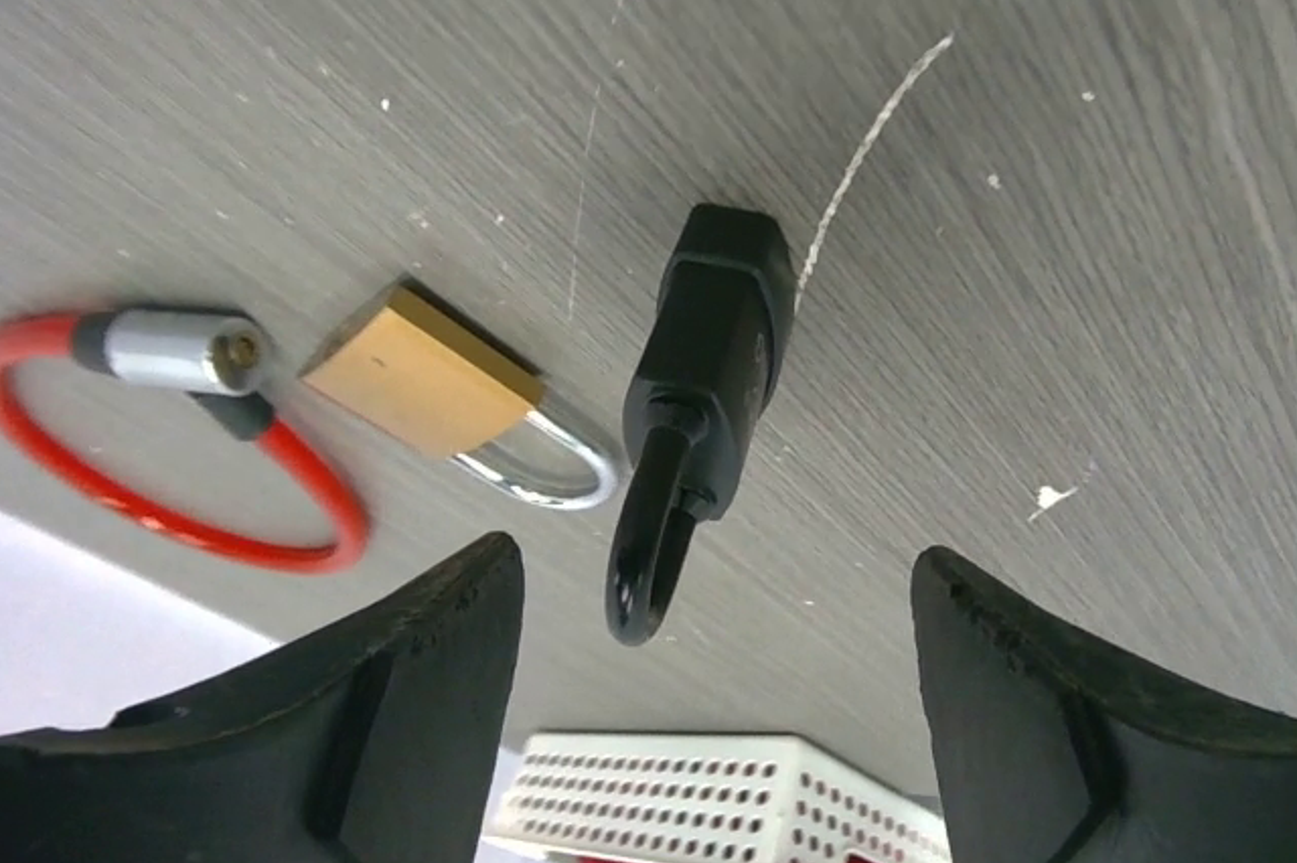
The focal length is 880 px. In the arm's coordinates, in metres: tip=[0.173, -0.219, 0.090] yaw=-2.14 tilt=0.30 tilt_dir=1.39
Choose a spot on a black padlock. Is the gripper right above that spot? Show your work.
Black padlock: at (704, 377)
Going straight down, the gripper lands at: (813, 243)
Error right in the image ≈ -0.012 m
Error up in the image ≈ 0.003 m
Image right, in the arm's axes = (cos(yaw), sin(yaw)) = (cos(-2.14), sin(-2.14)) = (-0.539, -0.842)
Image up, in the arm's axes = (-sin(yaw), cos(yaw)) = (0.842, -0.539)
Move = error right × image right + error up × image up = -0.012 × (-0.539, -0.842) + 0.003 × (0.842, -0.539) = (0.009, 0.008) m
New position = tip + move = (0.173, -0.219) + (0.009, 0.008) = (0.182, -0.211) m
Length of the move = √(0.009² + 0.008²) = 0.012 m
Lined up (within 0.02 m)? 0.012 < 0.02, so yes
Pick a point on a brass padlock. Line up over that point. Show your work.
Brass padlock: at (406, 367)
Going straight down, the gripper lands at: (813, 243)
Error right in the image ≈ -0.108 m
Error up in the image ≈ -0.056 m
Image right, in the arm's axes = (cos(yaw), sin(yaw)) = (cos(-2.14), sin(-2.14)) = (-0.539, -0.842)
Image up, in the arm's axes = (-sin(yaw), cos(yaw)) = (0.842, -0.539)
Move = error right × image right + error up × image up = -0.108 × (-0.539, -0.842) + (-0.056) × (0.842, -0.539) = (0.011, 0.121) m
New position = tip + move = (0.173, -0.219) + (0.011, 0.121) = (0.184, -0.098) m
Length of the move = √(0.011² + 0.121²) = 0.121 m
Lined up before moving (within 0.02 m)? 0.121 ≥ 0.02, so no
